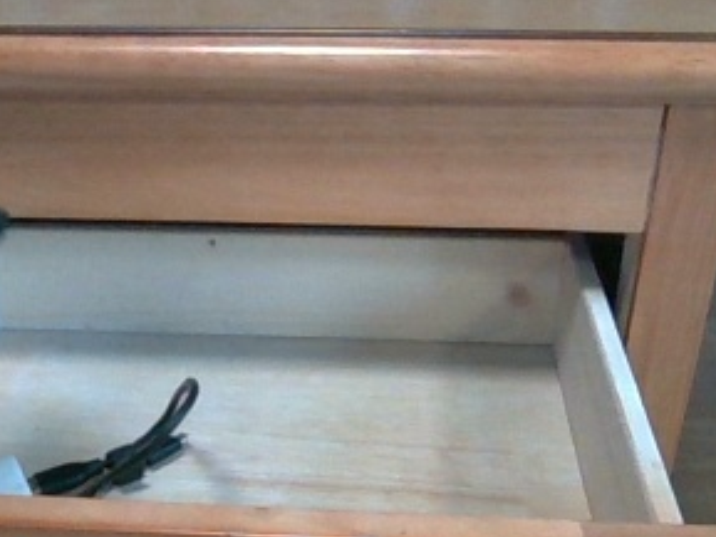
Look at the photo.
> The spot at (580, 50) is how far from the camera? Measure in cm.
42.2 cm
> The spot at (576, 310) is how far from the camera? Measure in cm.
50.9 cm
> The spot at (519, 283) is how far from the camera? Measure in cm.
55.9 cm
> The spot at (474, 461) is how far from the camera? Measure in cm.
48.7 cm
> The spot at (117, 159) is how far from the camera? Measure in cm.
45.8 cm
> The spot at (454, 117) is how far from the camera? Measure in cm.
44.3 cm
